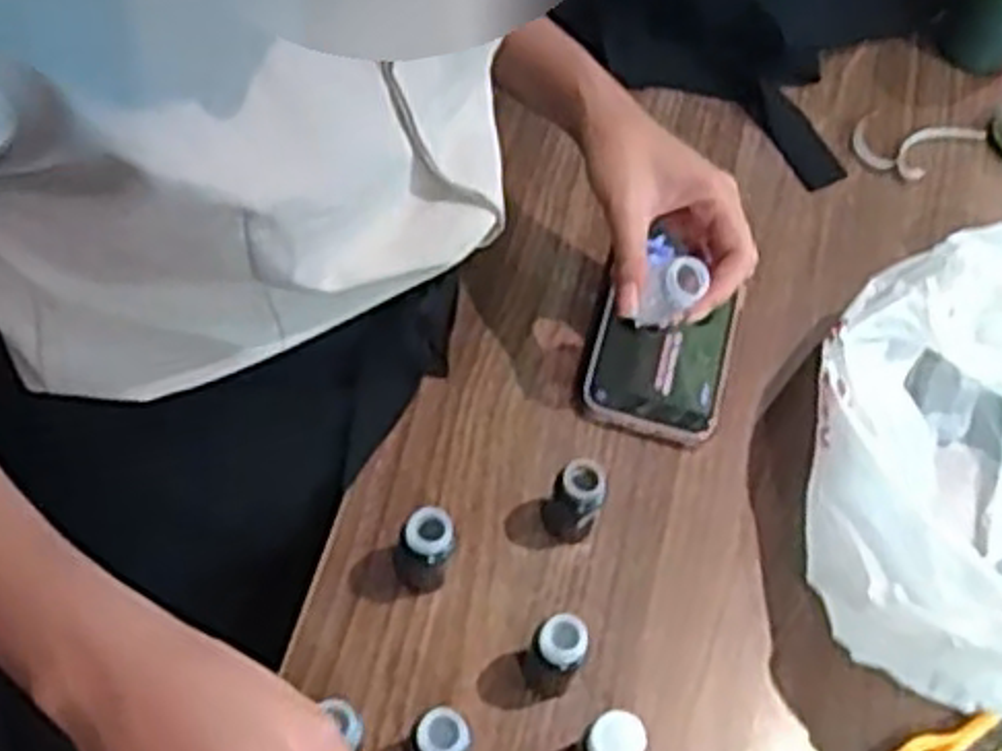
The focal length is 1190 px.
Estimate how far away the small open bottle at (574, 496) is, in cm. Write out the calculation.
Endpoints: (593, 462), (556, 540)
Real span ≈ 4.6 cm
Span in pixels = sqrt((593 - 556)^2 + (540 - 462)^2) = 86 px
Distance from the camera = focal length * real span / span in pixels = 1190 * 4.6 / 86 = 63.7 cm
